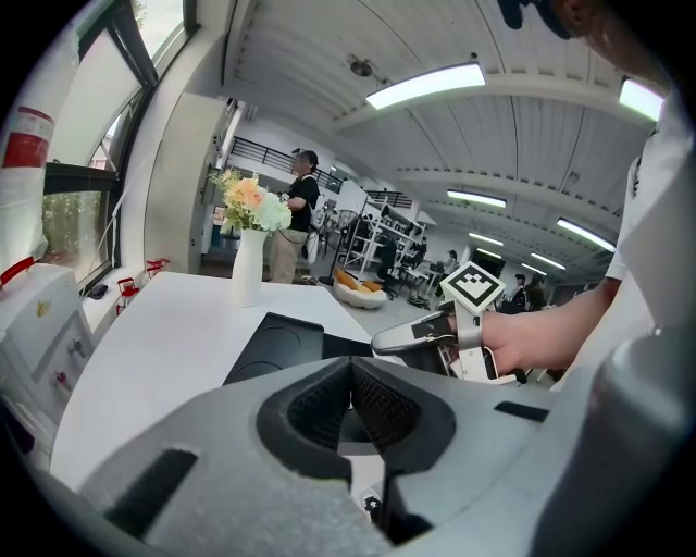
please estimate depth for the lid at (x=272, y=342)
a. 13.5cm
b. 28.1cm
b
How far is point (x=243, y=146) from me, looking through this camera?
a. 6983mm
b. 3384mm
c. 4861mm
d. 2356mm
c
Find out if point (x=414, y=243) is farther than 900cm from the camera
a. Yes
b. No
b
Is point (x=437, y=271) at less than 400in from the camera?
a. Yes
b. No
a
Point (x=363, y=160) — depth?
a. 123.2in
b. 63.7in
a
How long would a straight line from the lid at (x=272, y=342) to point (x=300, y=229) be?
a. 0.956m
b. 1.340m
b
